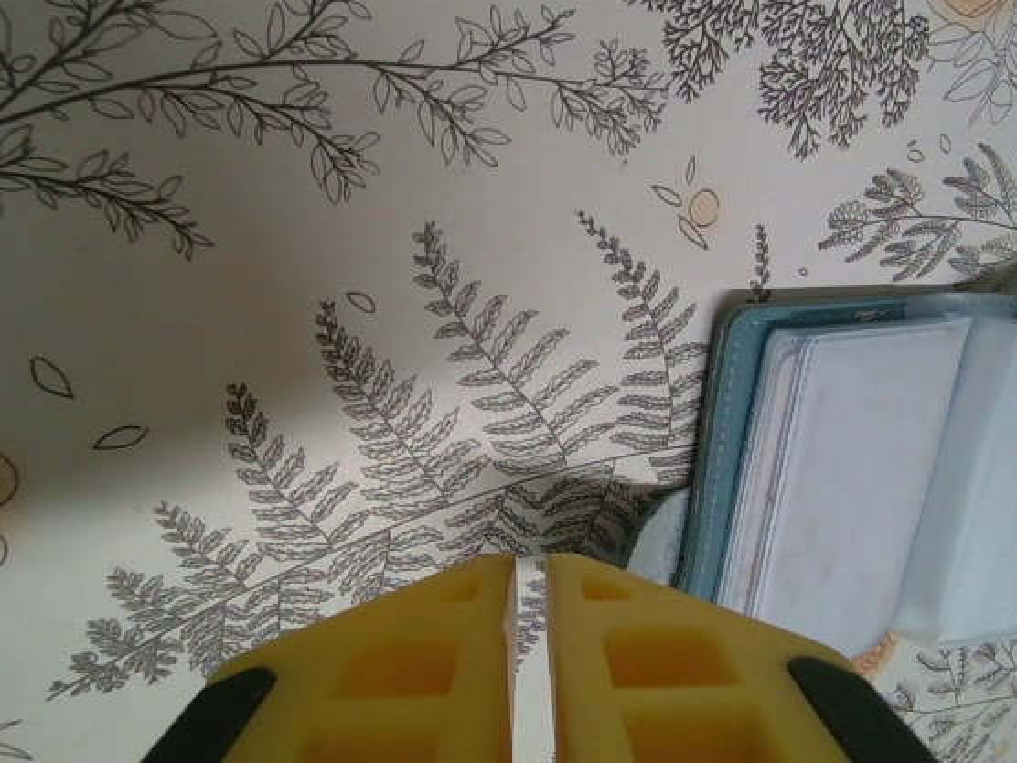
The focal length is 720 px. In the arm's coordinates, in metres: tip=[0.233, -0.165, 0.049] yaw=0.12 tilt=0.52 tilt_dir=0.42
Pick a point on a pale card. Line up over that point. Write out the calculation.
Pale card: pixel (842, 489)
Where the gripper would land: (428, 466)
Gap right in the picture ≈ 0.100 m
Gap up in the picture ≈ -0.029 m
Picture right, in the arm's axes = (cos(yaw), sin(yaw)) = (cos(0.12), sin(0.12)) = (0.993, 0.120)
Picture up, in the arm's axes = (-sin(yaw), cos(yaw)) = (-0.120, 0.993)
Move = gap right × picture right + gap up × picture up = 0.100 × (0.993, 0.120) + (-0.029) × (-0.120, 0.993) = (0.103, -0.017) m
Target = tip + move = (0.233, -0.165) + (0.103, -0.017) = (0.336, -0.182) m
Distance to move = √(0.103² + (-0.017)²) = 0.104 m
Already lined up (within 0.02 m)? 0.104 ≥ 0.02, so no
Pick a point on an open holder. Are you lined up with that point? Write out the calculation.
Open holder: pixel (727, 434)
Where the gripper would land: (428, 466)
Gap right in the picture ≈ 0.066 m
Gap up in the picture ≈ -0.008 m, ignoring height (the point only appears above the landing spot because of the viewpoint)
Picture right, in the arm's axes = (cos(yaw), sin(yaw)) = (cos(0.12), sin(0.12)) = (0.993, 0.120)
Picture up, in the arm's axes = (-sin(yaw), cos(yaw)) = (-0.120, 0.993)
Move = gap right × picture right + gap up × picture up = 0.066 × (0.993, 0.120) + (-0.008) × (-0.120, 0.993) = (0.066, 0.000) m
Target = tip + move = (0.233, -0.165) + (0.066, 0.000) = (0.299, -0.165) m
Distance to move = √(0.066² + 0.000²) = 0.066 m
Lined up (within 0.02 m)? 0.066 ≥ 0.02, so no
